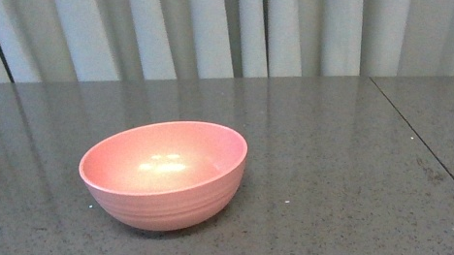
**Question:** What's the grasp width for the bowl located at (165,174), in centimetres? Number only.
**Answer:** 11.6

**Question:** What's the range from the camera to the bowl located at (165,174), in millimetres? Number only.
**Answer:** 386

